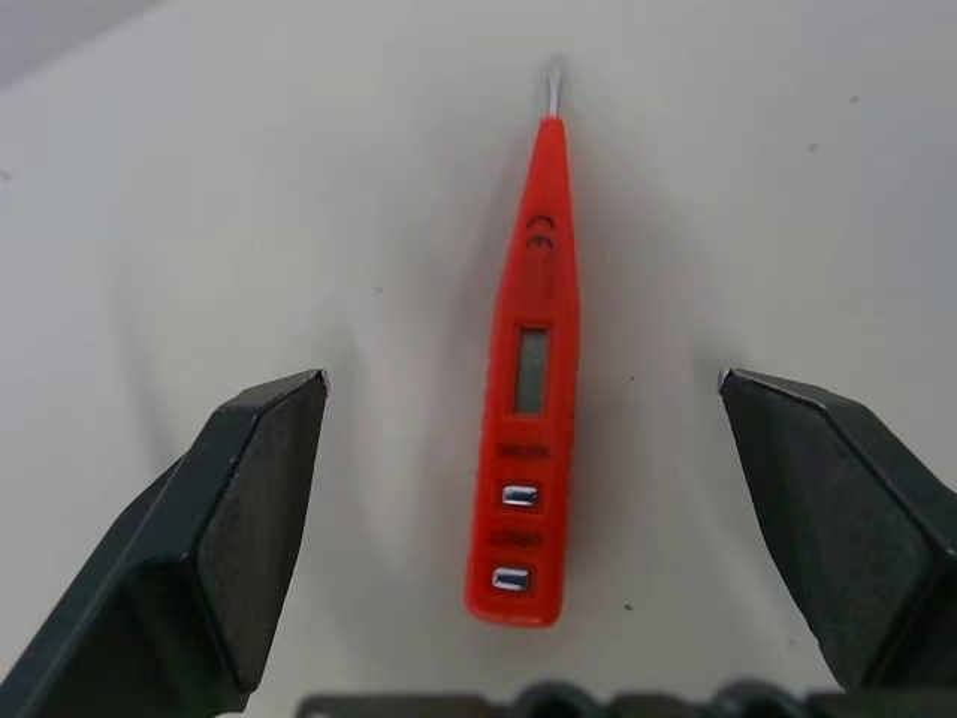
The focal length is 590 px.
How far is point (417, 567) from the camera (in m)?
0.112
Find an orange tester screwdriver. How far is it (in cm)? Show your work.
Location: (527, 389)
Edge pixels: (492, 339), (577, 345)
Apparent size = sqrt((577 - 492)**2 + (345 - 339)**2) = 85 px
Physical size ~ 1.6 cm
Depth = focal length * physical size / apparent size = 590 * 1.6 / 85 = 11.1 cm
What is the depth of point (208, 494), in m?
0.063
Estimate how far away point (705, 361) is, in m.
0.114
